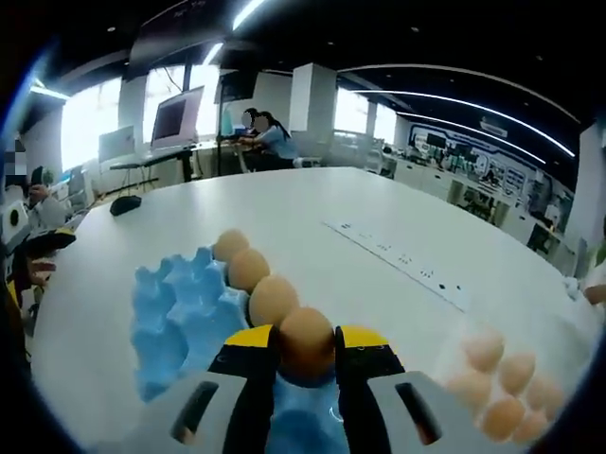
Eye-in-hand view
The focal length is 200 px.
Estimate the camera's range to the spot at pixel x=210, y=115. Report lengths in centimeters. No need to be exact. From the lens, the spot at pixel x=210, y=115 is about 335 cm away.
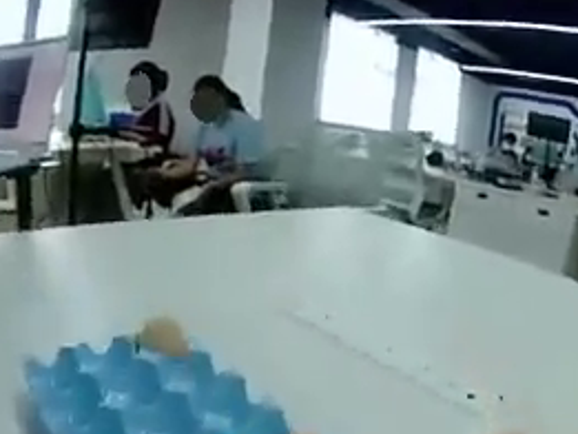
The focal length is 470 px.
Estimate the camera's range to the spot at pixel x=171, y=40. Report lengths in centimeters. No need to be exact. From the lens, the spot at pixel x=171, y=40 is about 473 cm away.
